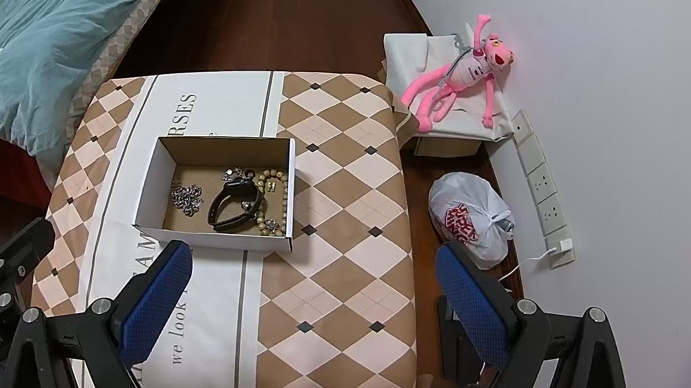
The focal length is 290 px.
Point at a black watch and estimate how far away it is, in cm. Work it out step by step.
Position in the image: (242, 187)
Edge pixels: (207, 214), (260, 192)
Size in the image = sqrt((260 - 207)^2 + (214 - 192)^2) = 57 px
True size: about 7.4 cm
Distance from the camera = focal length * true size / size in the image = 290 * 7.4 / 57 = 37.6 cm
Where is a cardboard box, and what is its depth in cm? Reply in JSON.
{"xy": [187, 161], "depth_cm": 38.2}
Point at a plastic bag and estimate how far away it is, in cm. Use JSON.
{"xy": [466, 210], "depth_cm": 66.5}
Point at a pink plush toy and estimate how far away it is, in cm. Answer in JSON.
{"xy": [477, 67], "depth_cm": 73.5}
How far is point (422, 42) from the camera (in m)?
0.911
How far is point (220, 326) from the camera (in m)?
0.291
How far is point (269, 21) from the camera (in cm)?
130.8
